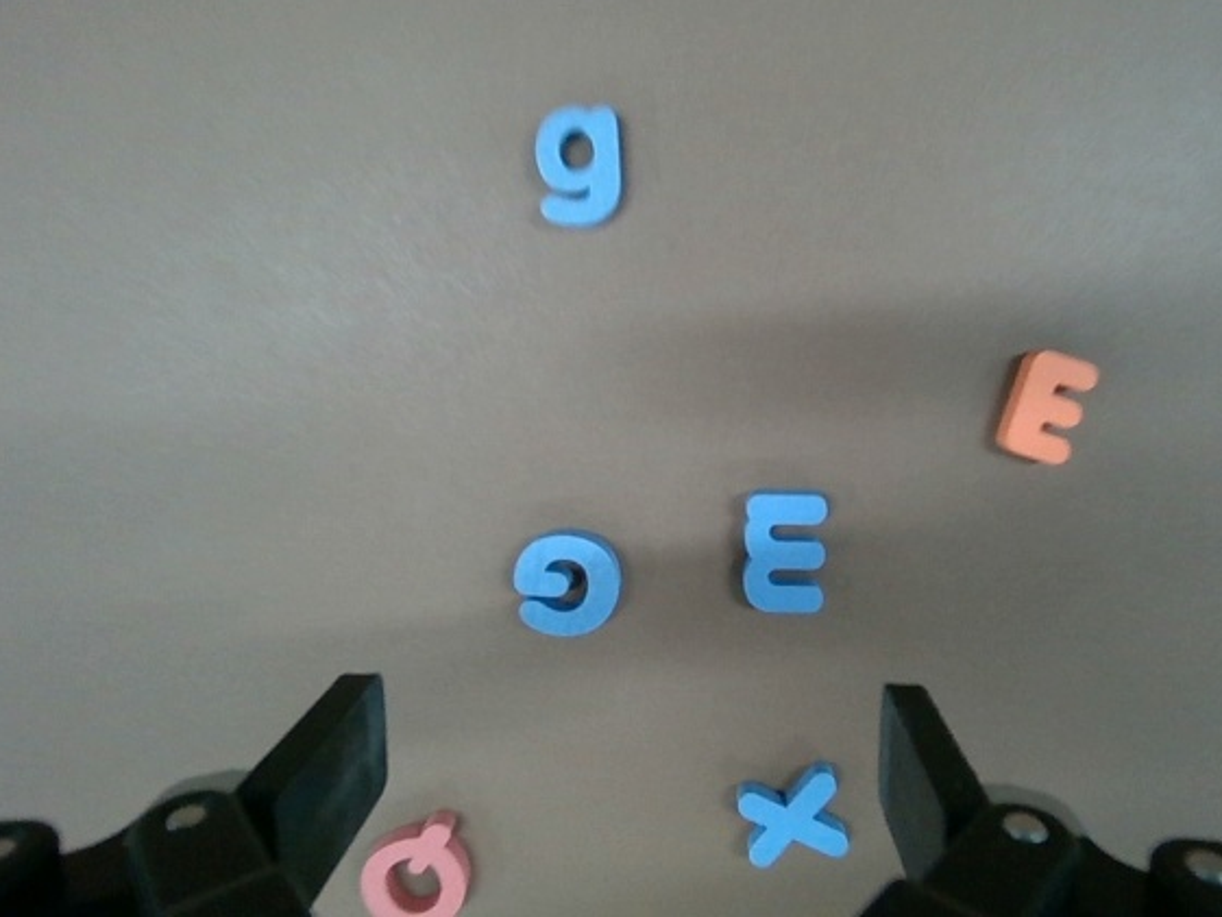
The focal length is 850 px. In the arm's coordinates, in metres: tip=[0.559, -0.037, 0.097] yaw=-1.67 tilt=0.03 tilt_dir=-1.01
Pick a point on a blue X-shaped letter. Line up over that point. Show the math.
Blue X-shaped letter: pixel (789, 817)
Where the gripper would land: (647, 582)
Offset right in the image ≈ 0.044 m
Offset up in the image ≈ -0.075 m
Image right, in the arm's axes = (cos(yaw), sin(yaw)) = (cos(-1.67), sin(-1.67)) = (-0.099, -0.995)
Image up, in the arm's axes = (-sin(yaw), cos(yaw)) = (0.995, -0.099)
Move = offset right * image right + offset up * image up = 0.044 * (-0.099, -0.995) + (-0.075) * (0.995, -0.099) = (-0.079, -0.036) m
New position = tip + move = (0.559, -0.037) + (-0.079, -0.036) = (0.480, -0.073) m
Length of the move = sqrt((-0.079)^2 + (-0.036)^2) = 0.087 m
Lined up already (within 0.02 m)? 0.087 >= 0.02, so no
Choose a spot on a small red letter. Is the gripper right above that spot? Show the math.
Small red letter: pixel (1035, 406)
Where the gripper would land: (647, 582)
Offset right in the image ≈ 0.117 m
Offset up in the image ≈ 0.053 m
Image right, in the arm's axes = (cos(yaw), sin(yaw)) = (cos(-1.67), sin(-1.67)) = (-0.099, -0.995)
Image up, in the arm's axes = (-sin(yaw), cos(yaw)) = (0.995, -0.099)
Move = offset right * image right + offset up * image up = 0.117 * (-0.099, -0.995) + 0.053 * (0.995, -0.099) = (0.041, -0.122) m
New position = tip + move = (0.559, -0.037) + (0.041, -0.122) = (0.600, -0.159) m
Length of the move = sqrt(0.041^2 + (-0.122)^2) = 0.129 m
Lined up (within 0.02 m)? 0.129 >= 0.02, so no
